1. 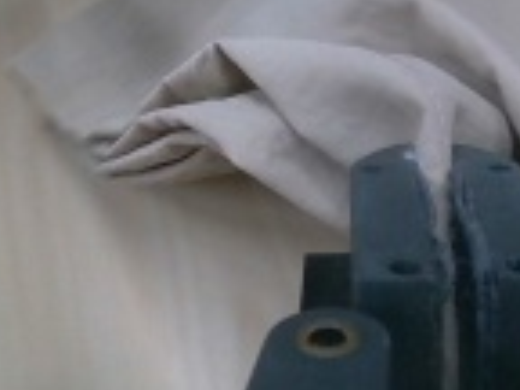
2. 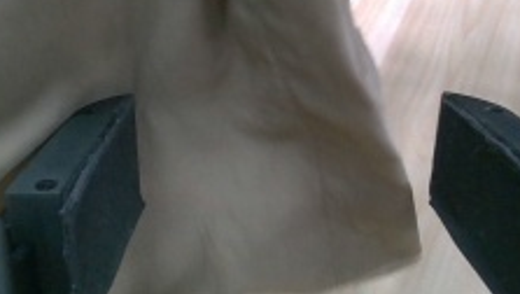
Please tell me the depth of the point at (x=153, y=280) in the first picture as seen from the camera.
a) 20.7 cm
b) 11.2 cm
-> a
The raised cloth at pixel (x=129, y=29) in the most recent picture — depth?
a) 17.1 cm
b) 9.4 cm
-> b
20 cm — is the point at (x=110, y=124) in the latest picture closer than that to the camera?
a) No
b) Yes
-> b
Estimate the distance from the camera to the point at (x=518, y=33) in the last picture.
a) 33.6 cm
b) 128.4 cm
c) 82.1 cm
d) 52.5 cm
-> a
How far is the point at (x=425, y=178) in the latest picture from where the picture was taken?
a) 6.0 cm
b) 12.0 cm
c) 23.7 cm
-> c
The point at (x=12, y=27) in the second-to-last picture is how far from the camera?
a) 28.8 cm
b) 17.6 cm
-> a
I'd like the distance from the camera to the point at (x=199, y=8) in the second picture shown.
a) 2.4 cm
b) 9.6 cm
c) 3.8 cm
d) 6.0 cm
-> b
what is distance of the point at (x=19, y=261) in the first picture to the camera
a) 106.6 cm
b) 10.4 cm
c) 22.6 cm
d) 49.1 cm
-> c
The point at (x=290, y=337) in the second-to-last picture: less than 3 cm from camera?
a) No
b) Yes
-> a
